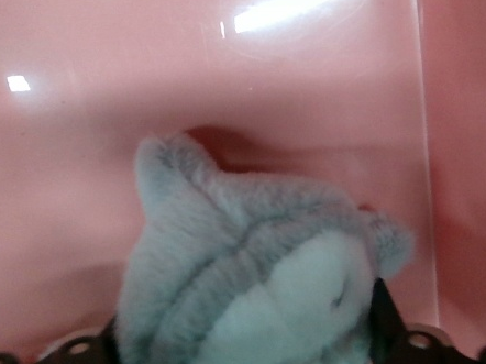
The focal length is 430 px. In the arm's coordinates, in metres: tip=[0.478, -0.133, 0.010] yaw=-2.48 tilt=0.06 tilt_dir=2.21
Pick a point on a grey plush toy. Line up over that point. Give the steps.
Grey plush toy: at (254, 303)
Going straight down, the gripper lands at: (263, 276)
Error right in the image ≈ 0.002 m
Error up in the image ≈ 0.027 m, ignoring height (the point only appears below the landing spot because of the viewpoint)
Image right, in the arm's axes = (cos(yaw), sin(yaw)) = (cos(-2.48), sin(-2.48)) = (-0.789, -0.614)
Image up, in the arm's axes = (-sin(yaw), cos(yaw)) = (0.614, -0.789)
Move = error right × image right + error up × image up = 0.002 × (-0.789, -0.614) + 0.027 × (0.614, -0.789) = (0.015, -0.023) m
Target = tip + move = (0.478, -0.133) + (0.015, -0.023) = (0.493, -0.156) m
Length of the move = √(0.015² + (-0.023)²) = 0.027 m
Lined up already (within 0.02 m)? 0.027 ≥ 0.02, so no
